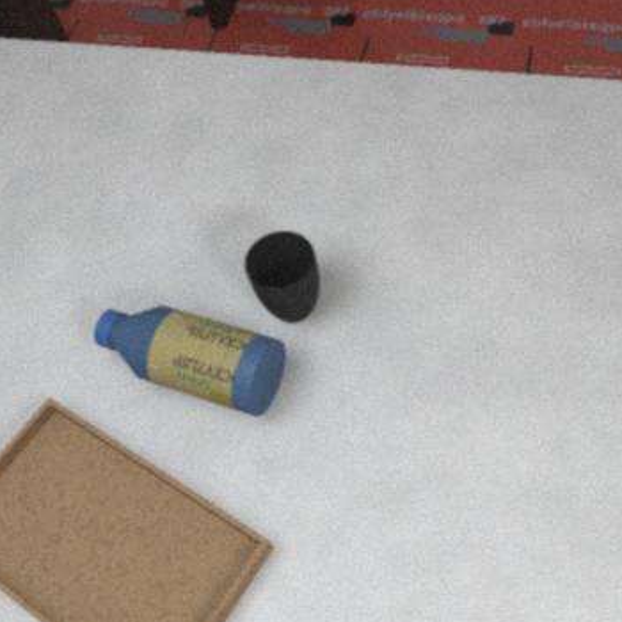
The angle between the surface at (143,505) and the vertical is 90°.
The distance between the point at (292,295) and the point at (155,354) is 108 mm.
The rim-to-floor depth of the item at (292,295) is 63 mm.
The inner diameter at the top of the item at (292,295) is 51 mm.
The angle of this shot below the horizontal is 57°.
